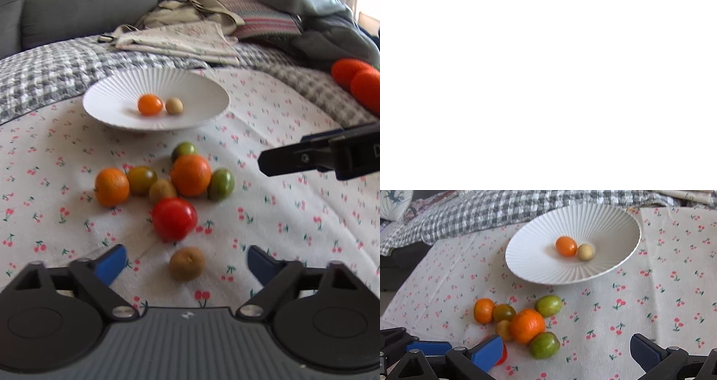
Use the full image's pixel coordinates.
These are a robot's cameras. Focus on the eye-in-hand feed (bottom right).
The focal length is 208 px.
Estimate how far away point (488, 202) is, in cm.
49.8
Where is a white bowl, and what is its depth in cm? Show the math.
Location: (538, 266)
Edge pixels: (505, 260), (641, 228)
Size in pixels = sqrt((641 - 505)^2 + (260 - 228)^2) = 140 px
Physical size: about 21.0 cm
Depth = focal length * physical size / size in pixels = 208 * 21.0 / 140 = 31.2 cm
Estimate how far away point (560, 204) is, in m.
0.432
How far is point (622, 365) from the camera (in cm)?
19.6
